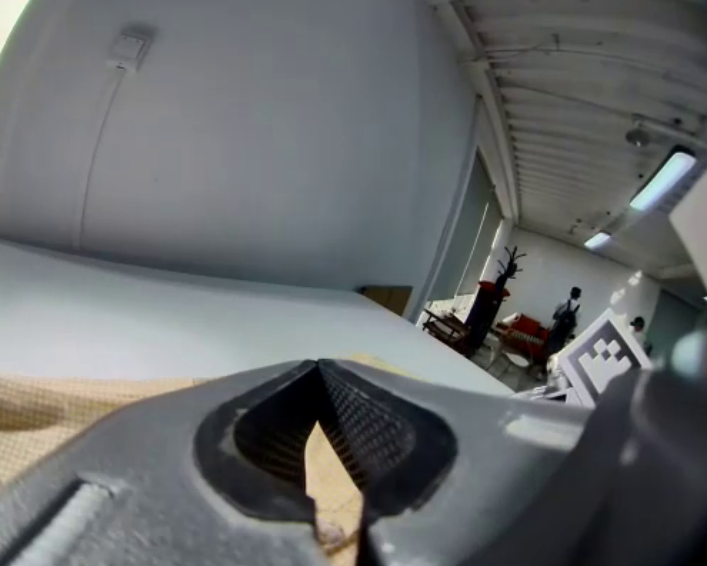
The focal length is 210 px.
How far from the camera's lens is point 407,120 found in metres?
0.87

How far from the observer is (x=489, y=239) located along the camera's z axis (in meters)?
3.81

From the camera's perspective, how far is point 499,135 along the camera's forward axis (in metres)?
1.78

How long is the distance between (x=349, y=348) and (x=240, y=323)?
0.703ft

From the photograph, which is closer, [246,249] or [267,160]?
[267,160]

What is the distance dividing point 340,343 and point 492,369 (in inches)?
155.48

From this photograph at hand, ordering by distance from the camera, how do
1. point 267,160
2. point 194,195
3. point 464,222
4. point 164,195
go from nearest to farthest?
point 164,195
point 194,195
point 267,160
point 464,222

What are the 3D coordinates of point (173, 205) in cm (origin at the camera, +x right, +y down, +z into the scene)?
(-45.0, -19.0, 40.5)

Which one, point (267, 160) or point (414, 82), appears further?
point (414, 82)

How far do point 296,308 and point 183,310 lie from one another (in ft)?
0.84

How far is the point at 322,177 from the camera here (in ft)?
2.25

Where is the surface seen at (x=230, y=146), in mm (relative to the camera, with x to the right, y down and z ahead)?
(-319, -363, 444)

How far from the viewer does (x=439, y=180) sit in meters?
1.29

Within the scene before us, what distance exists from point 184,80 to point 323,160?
48.4cm

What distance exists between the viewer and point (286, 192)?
0.62 meters

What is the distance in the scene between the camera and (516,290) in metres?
4.60

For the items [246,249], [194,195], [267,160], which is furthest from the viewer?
[246,249]

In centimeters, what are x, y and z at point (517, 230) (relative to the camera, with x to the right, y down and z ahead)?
(393.6, -111.8, 452.9)

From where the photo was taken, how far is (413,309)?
1.80 meters

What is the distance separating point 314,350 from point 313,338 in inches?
1.69

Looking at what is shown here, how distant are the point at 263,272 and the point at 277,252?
8.4 cm

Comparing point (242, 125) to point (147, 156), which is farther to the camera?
point (242, 125)

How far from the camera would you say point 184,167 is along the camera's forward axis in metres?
0.39
